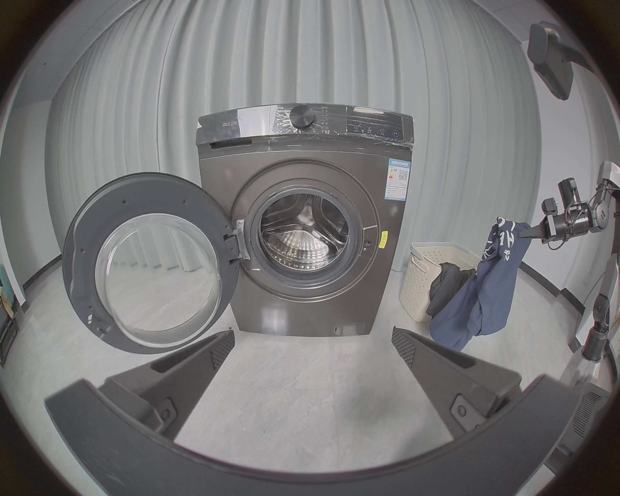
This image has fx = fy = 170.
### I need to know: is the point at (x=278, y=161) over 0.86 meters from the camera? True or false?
False

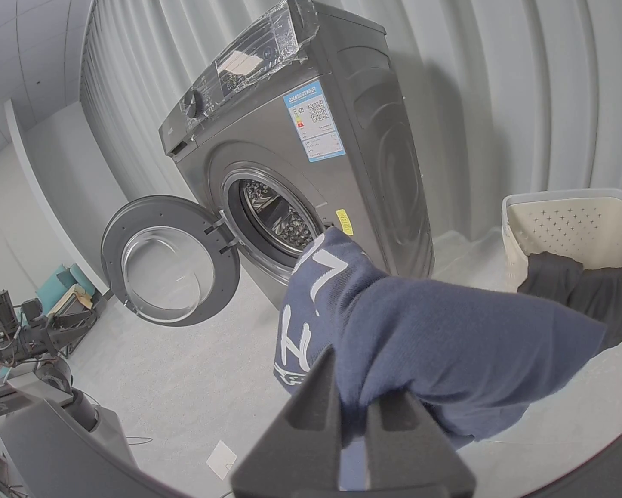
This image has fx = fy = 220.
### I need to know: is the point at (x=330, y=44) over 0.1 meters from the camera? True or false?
True

